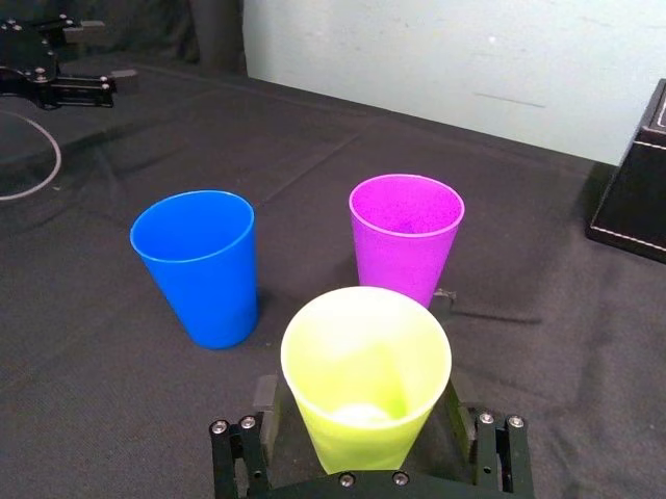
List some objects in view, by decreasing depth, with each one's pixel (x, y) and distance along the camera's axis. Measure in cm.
- black leather box: [630, 215]; 30.6 cm
- purple cup: [405, 226]; 27.0 cm
- blue cup: [198, 247]; 25.6 cm

